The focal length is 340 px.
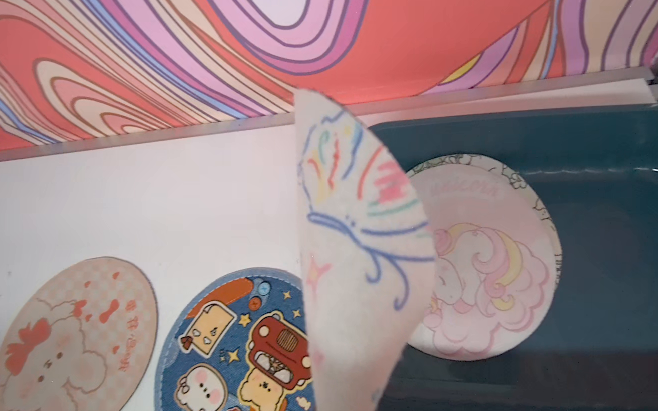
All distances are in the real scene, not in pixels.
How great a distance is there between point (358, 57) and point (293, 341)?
1.020 ft

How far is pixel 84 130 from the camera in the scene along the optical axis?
0.507m

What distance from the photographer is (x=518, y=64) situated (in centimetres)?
41.9

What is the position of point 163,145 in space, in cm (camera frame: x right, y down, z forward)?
(-22.1, -7.3, 46.9)

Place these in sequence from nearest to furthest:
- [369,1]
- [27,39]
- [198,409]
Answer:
1. [198,409]
2. [369,1]
3. [27,39]

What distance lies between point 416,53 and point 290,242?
10.17 inches

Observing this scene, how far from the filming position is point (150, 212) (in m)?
0.420

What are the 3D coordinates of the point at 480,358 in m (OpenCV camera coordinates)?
(0.131, 0.123, 0.278)

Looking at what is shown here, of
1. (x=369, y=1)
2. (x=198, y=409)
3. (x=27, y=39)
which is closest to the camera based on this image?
(x=198, y=409)

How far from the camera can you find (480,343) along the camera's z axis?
0.282 metres

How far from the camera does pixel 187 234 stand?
397 mm

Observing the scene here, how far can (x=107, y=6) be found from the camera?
1.218 feet

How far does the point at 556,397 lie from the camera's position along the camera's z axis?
10.23 inches

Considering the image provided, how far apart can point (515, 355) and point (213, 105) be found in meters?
0.446

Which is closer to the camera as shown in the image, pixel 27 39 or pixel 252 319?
pixel 252 319

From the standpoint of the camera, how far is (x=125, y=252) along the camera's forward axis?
398 millimetres

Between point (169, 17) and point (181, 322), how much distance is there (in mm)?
301

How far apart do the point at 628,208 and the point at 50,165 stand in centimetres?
69.7

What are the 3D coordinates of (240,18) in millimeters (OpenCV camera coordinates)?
(-94, -187, 380)

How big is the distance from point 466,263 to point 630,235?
0.159 m

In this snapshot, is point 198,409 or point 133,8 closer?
point 198,409

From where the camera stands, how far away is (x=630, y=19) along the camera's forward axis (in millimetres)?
373

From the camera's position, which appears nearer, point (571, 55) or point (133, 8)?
point (133, 8)
